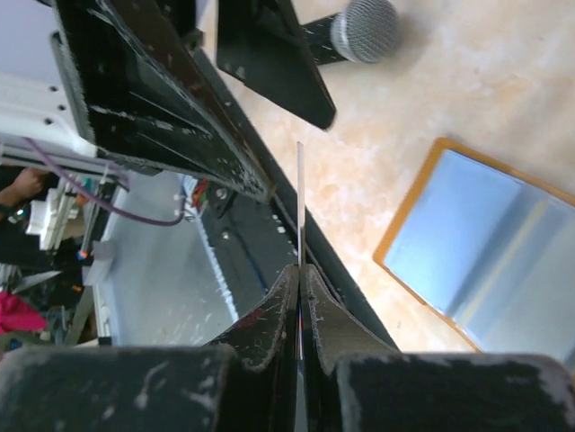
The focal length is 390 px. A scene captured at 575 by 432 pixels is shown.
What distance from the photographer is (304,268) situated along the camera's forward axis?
5.46 inches

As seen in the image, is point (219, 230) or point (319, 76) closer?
point (319, 76)

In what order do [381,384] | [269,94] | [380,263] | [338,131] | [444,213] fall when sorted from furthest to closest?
1. [338,131]
2. [380,263]
3. [444,213]
4. [269,94]
5. [381,384]

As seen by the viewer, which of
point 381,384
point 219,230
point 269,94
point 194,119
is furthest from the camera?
point 219,230

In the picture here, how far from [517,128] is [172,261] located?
0.50m

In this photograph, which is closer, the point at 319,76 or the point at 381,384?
the point at 381,384

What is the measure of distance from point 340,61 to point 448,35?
9.8cm

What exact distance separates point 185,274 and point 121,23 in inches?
18.28

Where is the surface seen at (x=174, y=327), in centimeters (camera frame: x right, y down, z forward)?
(-16.0, 15.8, 56.2)

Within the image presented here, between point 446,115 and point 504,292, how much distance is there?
12.9 cm

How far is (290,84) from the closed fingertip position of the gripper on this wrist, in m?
0.10

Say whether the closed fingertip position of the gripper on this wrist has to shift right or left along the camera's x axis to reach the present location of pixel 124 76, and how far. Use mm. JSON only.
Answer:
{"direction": "left", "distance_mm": 69}

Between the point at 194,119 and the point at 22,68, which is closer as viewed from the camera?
the point at 194,119

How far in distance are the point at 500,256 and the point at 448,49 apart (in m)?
0.16

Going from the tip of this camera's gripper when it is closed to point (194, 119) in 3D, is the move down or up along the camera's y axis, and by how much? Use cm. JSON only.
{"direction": "up", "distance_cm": 5.9}

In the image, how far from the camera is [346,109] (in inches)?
13.85

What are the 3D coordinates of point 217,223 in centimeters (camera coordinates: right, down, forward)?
(-8.8, 1.0, 50.1)

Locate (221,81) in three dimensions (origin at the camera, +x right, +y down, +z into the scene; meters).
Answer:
(-0.094, -0.193, 0.566)

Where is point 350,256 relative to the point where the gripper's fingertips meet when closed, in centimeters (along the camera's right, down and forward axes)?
(4.8, 1.2, 17.6)

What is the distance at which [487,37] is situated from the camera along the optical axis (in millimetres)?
252

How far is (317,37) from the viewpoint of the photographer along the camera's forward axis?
334mm

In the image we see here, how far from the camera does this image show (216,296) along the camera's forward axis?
483mm

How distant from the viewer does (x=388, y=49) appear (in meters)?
0.31

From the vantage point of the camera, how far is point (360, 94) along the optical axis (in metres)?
0.34

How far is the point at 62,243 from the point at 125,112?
155.1 cm

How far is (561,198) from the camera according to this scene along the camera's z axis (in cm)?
20.6

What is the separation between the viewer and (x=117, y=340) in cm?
75.6
